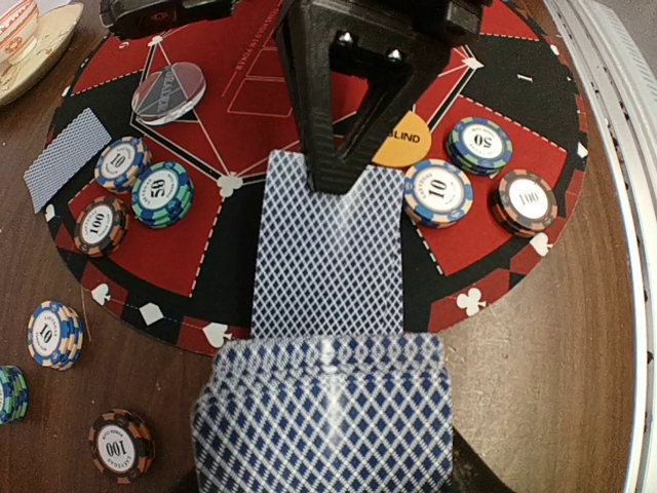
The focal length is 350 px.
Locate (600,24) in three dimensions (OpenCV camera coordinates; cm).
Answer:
(31.6, -28.0, 26.7)

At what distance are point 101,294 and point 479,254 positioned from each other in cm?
22.3

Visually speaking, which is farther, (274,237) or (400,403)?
(274,237)

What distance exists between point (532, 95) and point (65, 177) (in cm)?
36.6

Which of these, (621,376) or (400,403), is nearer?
(400,403)

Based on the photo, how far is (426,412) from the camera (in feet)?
0.22

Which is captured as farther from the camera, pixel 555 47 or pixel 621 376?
pixel 555 47

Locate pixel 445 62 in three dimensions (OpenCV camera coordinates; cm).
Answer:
(4.5, -8.1, 12.3)

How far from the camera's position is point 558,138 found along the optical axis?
0.20 m

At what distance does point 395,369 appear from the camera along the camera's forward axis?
6.9 centimetres

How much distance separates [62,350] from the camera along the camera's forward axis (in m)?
0.15

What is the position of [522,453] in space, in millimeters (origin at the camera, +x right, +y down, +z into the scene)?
(96, 103, 143)

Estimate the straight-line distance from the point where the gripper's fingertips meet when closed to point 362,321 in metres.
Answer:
0.07

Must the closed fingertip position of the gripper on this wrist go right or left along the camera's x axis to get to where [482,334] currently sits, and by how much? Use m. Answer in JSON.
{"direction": "right", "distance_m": 0.074}

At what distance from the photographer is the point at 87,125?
22.1 cm

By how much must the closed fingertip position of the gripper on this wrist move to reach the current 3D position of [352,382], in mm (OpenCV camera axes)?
(2, -28, -29)

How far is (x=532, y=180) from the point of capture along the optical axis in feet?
0.59

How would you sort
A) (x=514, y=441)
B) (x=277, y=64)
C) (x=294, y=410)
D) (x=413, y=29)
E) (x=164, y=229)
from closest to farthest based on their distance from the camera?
1. (x=294, y=410)
2. (x=413, y=29)
3. (x=514, y=441)
4. (x=164, y=229)
5. (x=277, y=64)

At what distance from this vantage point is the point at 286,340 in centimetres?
6.7

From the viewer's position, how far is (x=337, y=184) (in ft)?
0.47

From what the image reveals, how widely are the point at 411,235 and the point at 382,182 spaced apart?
0.119 ft

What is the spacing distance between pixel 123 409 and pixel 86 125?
223 mm

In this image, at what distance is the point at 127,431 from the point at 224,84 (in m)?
0.24

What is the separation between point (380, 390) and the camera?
65mm

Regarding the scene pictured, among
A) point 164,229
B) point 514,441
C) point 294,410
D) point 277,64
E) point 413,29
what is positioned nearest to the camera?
point 294,410

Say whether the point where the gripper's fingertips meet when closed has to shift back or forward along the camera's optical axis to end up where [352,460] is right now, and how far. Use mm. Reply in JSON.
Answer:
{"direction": "back", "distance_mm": 31}

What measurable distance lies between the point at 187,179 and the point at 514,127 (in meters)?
0.22
